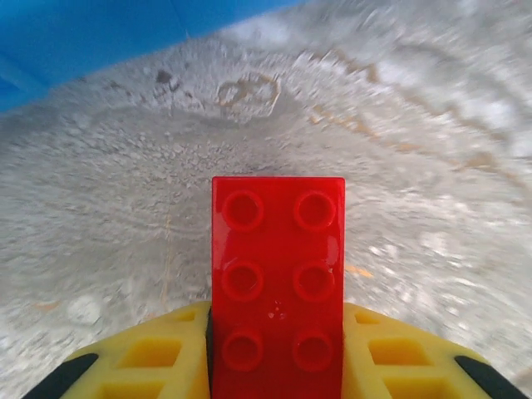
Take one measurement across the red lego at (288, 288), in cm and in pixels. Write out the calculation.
Actual size ≈ 3.0 cm
Endpoints: (213, 288), (342, 288)
Size in the image = 342 − 213 = 129 px
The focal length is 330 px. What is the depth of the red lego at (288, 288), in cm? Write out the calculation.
Depth = focal length × actual size / size in the image = 330 × 3.0 / 129 = 7.7 cm
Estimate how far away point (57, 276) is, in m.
0.112
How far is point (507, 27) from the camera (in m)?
0.117
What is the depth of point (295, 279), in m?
0.074
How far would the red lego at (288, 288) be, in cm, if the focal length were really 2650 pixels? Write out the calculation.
Depth = focal length × actual size / size in the image = 2650 × 3.0 / 129 = 61.6 cm
